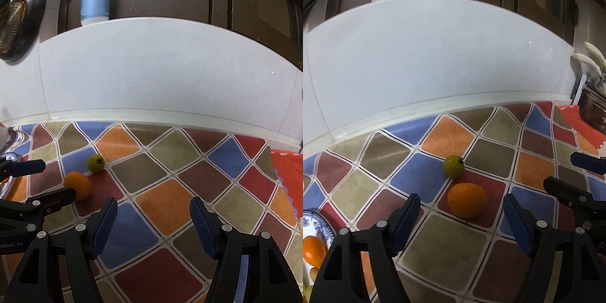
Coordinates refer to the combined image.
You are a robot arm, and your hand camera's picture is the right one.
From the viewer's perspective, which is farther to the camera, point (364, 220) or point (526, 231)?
point (364, 220)

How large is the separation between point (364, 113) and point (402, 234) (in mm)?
194

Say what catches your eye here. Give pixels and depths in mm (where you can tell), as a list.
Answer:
- orange [467, 200]: 125 mm
- red mat [579, 125]: 304 mm
- blue-and-white plate [321, 225]
- small green fruit [454, 166]: 170 mm
- white tiled wall [428, 70]: 190 mm

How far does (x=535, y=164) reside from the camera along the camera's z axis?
0.647ft

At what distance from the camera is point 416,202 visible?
101 mm

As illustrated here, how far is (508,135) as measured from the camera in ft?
0.816

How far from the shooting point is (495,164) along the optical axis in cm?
19.9

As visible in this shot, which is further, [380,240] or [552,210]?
[552,210]

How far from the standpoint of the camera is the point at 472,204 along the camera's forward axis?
12.4 centimetres

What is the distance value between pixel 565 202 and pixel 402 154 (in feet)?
0.709

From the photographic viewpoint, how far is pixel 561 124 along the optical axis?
29.1 centimetres

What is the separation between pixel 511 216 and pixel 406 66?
0.219 meters

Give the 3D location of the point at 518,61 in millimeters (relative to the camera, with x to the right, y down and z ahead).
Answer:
(127, -186, 231)

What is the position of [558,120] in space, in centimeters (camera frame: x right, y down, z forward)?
(27.2, -8.7, 29.8)

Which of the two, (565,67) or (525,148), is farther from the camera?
(565,67)

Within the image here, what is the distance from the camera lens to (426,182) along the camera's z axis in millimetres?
176

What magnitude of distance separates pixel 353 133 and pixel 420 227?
0.570ft

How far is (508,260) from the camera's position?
10.3cm
